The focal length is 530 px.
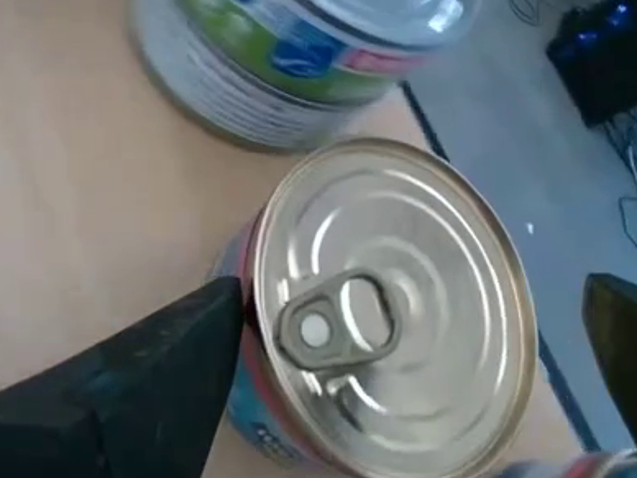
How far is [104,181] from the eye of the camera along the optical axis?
0.483ft

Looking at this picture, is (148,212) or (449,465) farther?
(148,212)

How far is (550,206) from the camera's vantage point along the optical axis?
1.986m

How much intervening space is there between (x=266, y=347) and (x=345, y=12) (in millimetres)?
77

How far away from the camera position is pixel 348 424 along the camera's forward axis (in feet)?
0.356

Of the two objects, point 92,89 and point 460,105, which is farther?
point 460,105

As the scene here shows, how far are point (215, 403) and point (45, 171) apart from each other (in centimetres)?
8.2

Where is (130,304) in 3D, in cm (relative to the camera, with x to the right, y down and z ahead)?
(-4.8, 1.7, 14.1)

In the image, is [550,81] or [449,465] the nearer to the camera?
[449,465]

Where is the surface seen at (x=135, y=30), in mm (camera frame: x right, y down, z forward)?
(-56, -64, 166)

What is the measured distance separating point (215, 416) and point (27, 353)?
0.185 feet

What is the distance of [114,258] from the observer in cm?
14.2

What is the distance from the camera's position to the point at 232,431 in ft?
0.471

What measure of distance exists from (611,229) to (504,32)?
96.6 centimetres

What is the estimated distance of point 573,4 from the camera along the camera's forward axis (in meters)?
2.645

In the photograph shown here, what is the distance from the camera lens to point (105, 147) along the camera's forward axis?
150 millimetres

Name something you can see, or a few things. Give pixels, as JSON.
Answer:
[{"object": "gold-topped can", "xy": [383, 326]}]

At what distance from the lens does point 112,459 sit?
0.066 m
